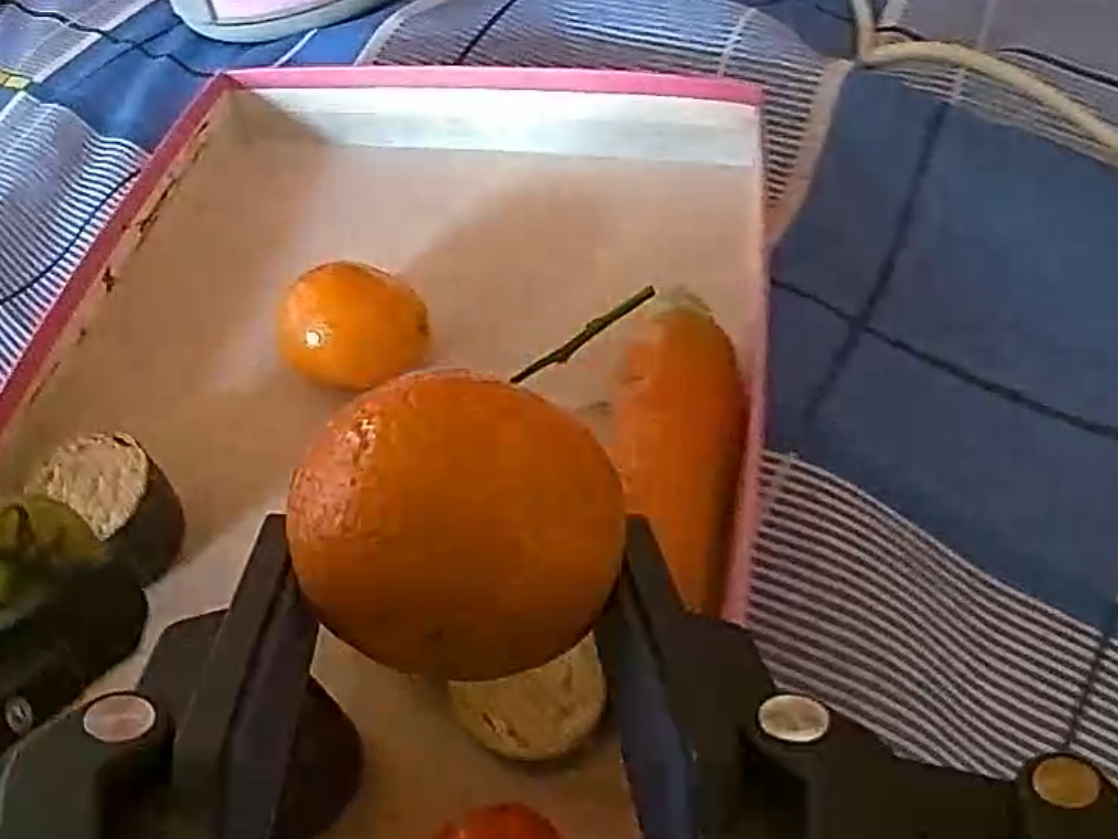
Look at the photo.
Would the green fruit near <11, 548> survive a crop that discards the left half of the image?
A. no
B. yes
A.
For someone standing in front of the camera and facing it, is the green fruit near <11, 548> to their right or left?
A. right
B. left
A.
With view-space z negative in front of the camera, would the green fruit near <11, 548> or the orange near <452, 514> have a z of smaller magnitude? Select the green fruit near <11, 548> or the orange near <452, 514>.
A. the green fruit
B. the orange
B.
